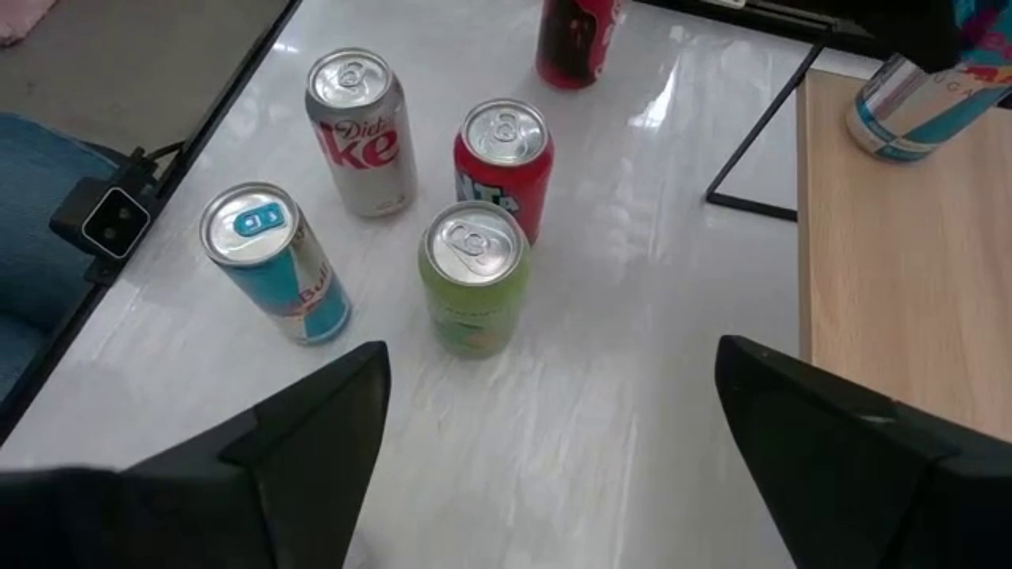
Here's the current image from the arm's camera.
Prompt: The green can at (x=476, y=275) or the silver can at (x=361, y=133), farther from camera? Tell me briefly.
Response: The silver can lies farther out.

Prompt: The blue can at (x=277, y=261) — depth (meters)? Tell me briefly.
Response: Approximately 0.271 m.

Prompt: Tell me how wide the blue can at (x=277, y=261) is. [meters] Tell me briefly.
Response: It's about 0.053 m across.

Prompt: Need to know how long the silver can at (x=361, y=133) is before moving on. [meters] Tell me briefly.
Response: Approximately 0.128 m.

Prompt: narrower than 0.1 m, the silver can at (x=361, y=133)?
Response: Yes

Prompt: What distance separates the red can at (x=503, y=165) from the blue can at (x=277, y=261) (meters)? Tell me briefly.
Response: About 0.140 m, straight-line.

